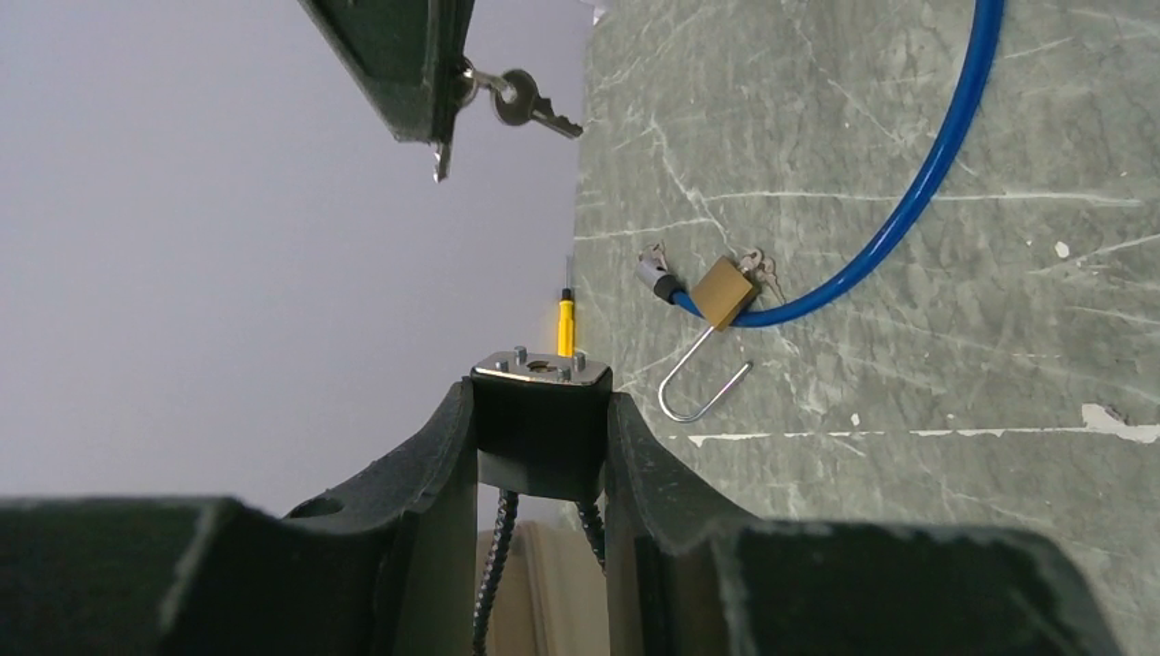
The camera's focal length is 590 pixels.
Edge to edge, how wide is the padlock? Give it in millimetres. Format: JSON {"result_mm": 46}
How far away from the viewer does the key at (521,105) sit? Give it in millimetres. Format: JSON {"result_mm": 162}
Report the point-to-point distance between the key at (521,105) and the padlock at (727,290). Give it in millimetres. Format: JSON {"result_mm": 342}
